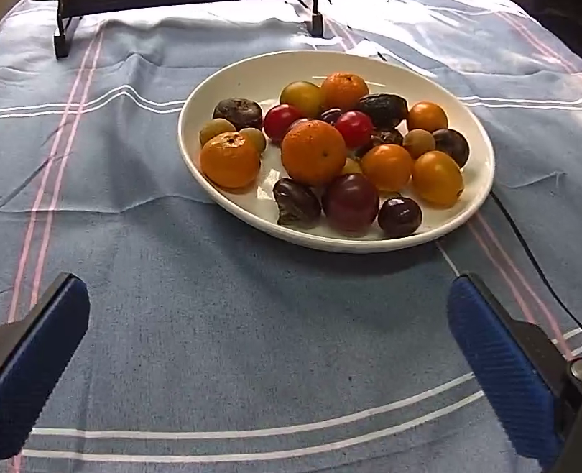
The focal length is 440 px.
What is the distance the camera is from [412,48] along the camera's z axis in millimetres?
539

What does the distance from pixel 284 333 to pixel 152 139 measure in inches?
7.98

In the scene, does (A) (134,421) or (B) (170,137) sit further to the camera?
(B) (170,137)

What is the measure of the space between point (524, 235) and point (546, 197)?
6.2cm

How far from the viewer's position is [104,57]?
454 millimetres

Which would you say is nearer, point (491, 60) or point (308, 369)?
point (308, 369)

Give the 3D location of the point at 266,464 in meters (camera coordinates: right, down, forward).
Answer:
(-0.011, 0.116, 0.202)

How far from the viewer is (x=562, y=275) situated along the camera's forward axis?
289 mm

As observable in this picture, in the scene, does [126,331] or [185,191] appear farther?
[185,191]

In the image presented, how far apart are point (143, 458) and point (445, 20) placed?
2.321 ft

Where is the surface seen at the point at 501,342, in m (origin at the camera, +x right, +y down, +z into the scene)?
(0.046, 0.025, 0.088)

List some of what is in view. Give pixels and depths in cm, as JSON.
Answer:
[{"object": "blue striped tablecloth", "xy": [200, 351], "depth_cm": 24.2}, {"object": "large orange", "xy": [312, 151], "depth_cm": 28.0}, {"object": "dark wrinkled fruit", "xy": [383, 108], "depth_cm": 35.1}, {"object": "white plate", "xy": [243, 75], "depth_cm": 39.5}]

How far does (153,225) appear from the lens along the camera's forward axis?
296 mm

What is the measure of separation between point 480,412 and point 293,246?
161 mm

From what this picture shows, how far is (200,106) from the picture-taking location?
35.6 centimetres

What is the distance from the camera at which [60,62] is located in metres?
0.451

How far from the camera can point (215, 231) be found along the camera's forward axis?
0.291 meters

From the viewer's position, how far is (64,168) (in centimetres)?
32.6
